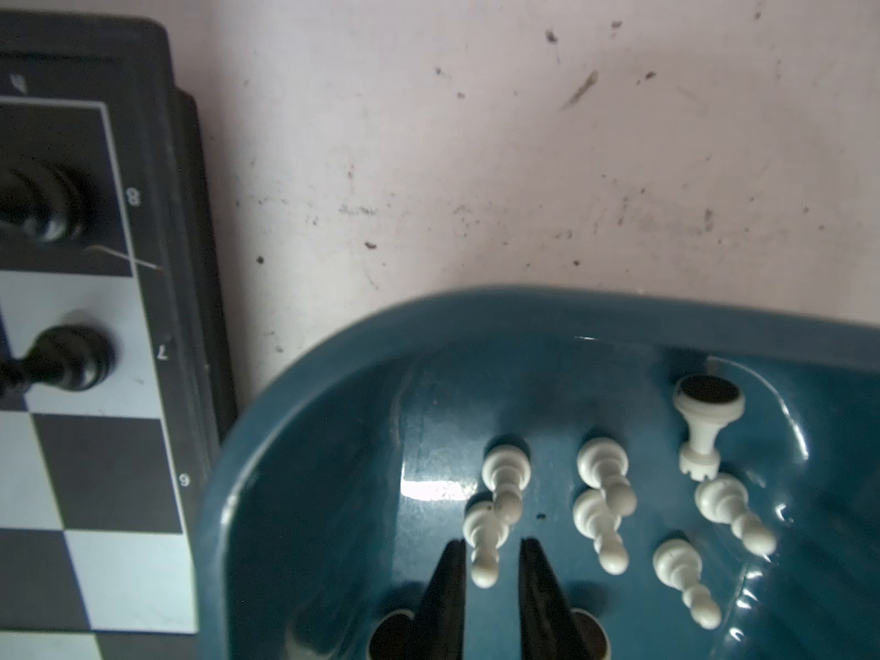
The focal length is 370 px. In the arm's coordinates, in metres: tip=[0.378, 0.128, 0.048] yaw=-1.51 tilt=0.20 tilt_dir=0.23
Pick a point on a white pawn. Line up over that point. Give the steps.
White pawn: at (483, 543)
Spot straight below the gripper: (489, 507)
Error right in the picture: about -0.002 m
Error up in the picture: about -0.010 m
Picture right, in the arm's axes = (cos(yaw), sin(yaw)) = (cos(-1.51), sin(-1.51)) = (0.061, -0.998)
Picture up, in the arm's axes = (-sin(yaw), cos(yaw)) = (0.998, 0.061)
Move = error right * picture right + error up * picture up = -0.002 * (0.061, -0.998) + (-0.010) * (0.998, 0.061) = (-0.010, 0.001) m
Goal = tip + move = (0.378, 0.128) + (-0.010, 0.001) = (0.368, 0.129) m
Length of the move = sqrt((-0.010)^2 + 0.001^2) = 0.010 m
Lined up before moving (within 0.02 m)? 0.010 < 0.02, so yes
